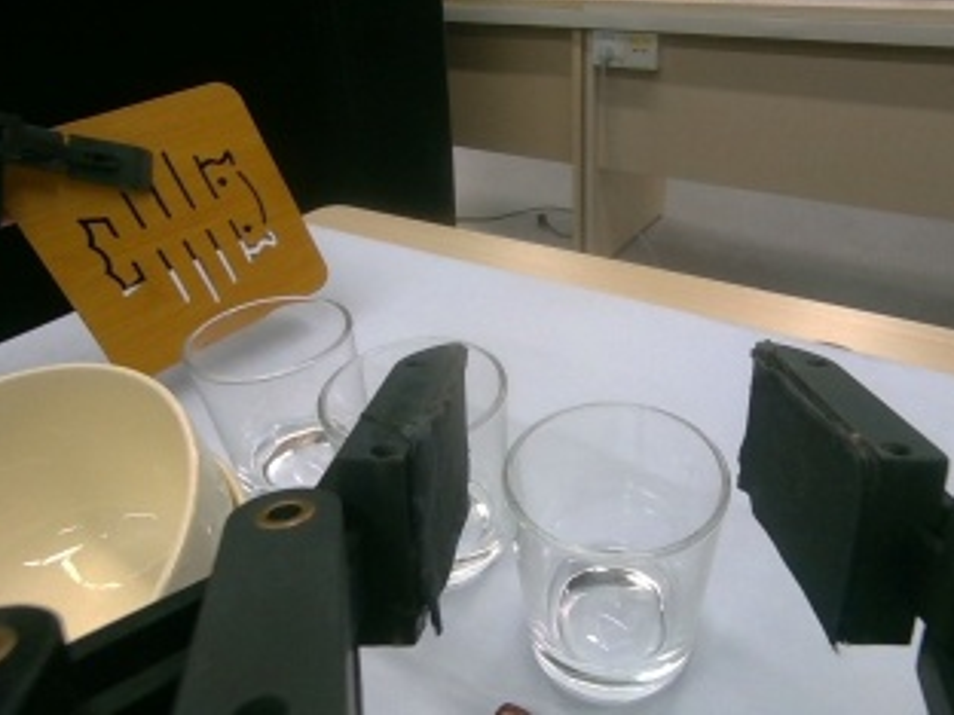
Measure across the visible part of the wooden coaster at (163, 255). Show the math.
True size ~ 13.7 cm
Edges: (55, 276), (273, 165)
Apparent size = sqrt((273 - 55)**2 + (276 - 165)**2) = 245 px
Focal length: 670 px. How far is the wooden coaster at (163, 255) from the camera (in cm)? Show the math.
Depth = focal length * true size / apparent size = 670 * 13.7 / 245 = 37.5 cm
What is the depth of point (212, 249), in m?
0.402
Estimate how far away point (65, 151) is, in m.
0.337
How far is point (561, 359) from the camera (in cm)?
42.6
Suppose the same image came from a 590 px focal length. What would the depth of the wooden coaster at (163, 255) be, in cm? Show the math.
Depth = focal length * true size / apparent size = 590 * 13.7 / 245 = 33.0 cm
